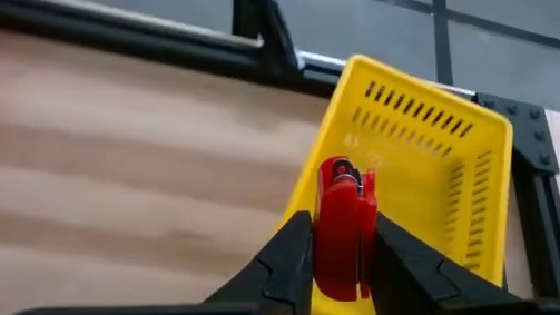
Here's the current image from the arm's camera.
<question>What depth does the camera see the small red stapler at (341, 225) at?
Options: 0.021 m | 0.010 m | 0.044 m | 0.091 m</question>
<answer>0.091 m</answer>
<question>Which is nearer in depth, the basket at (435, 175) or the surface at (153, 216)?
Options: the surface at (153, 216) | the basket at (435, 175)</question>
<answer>the surface at (153, 216)</answer>
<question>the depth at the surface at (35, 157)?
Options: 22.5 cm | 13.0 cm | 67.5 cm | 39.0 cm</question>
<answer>22.5 cm</answer>
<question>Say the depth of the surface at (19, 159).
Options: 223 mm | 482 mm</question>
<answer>223 mm</answer>
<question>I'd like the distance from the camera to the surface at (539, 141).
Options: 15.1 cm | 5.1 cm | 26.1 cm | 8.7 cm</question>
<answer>26.1 cm</answer>
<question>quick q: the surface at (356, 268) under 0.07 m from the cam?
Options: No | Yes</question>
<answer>No</answer>
